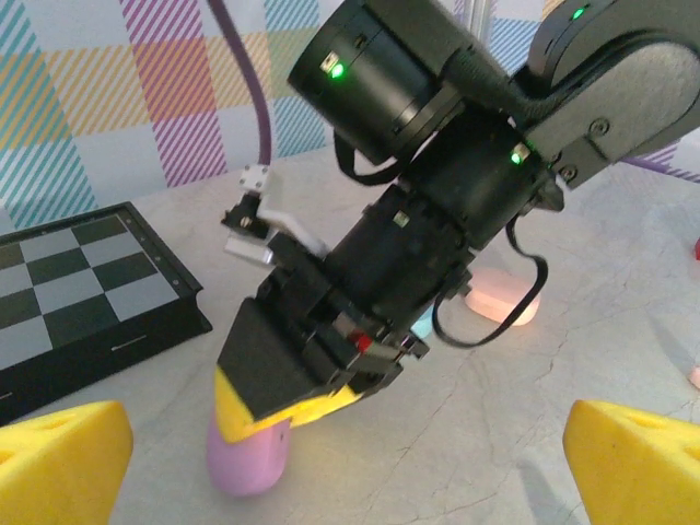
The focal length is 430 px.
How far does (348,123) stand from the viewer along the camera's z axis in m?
0.188

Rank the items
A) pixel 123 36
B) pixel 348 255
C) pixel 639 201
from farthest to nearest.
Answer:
pixel 639 201 > pixel 123 36 > pixel 348 255

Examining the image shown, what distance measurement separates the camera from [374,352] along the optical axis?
0.192m

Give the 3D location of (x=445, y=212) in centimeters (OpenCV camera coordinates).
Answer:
(4.6, -2.3, 19.3)

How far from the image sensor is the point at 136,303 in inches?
11.77

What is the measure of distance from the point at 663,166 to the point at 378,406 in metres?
0.647

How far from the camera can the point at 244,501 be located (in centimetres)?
22.6

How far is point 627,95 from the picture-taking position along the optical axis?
0.145 metres

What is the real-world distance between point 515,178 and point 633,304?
0.811 ft

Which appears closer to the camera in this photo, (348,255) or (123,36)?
(348,255)

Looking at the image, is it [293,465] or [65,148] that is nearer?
[293,465]

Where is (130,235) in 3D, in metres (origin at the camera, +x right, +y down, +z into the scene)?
(-0.187, -0.025, 0.375)

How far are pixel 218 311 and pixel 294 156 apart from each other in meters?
0.352

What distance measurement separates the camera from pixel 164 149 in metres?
0.551

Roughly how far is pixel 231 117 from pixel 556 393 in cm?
51.4

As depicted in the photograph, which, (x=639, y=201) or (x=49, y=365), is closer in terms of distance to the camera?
(x=49, y=365)

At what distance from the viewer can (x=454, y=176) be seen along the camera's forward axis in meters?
0.191

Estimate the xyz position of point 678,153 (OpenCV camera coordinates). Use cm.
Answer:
(49.9, -16.4, 63.3)

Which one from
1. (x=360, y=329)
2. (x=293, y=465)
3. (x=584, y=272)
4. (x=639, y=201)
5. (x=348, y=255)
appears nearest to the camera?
(x=360, y=329)

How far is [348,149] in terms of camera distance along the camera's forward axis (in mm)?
213

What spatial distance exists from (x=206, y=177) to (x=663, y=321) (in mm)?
546

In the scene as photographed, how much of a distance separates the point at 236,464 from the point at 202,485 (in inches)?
1.56

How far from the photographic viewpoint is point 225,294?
0.370m
